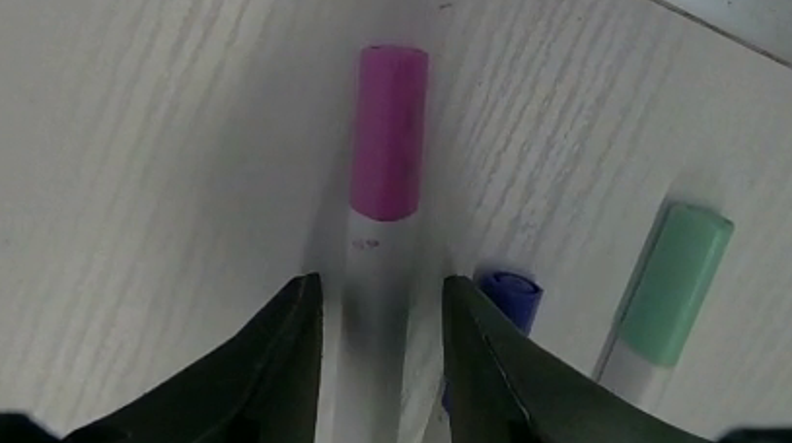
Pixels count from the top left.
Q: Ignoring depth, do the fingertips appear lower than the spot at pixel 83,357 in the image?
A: no
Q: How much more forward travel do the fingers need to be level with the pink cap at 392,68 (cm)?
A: 1.9 cm
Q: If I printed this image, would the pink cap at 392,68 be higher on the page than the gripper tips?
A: yes
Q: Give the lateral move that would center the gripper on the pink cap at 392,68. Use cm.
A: 0.2 cm to the right
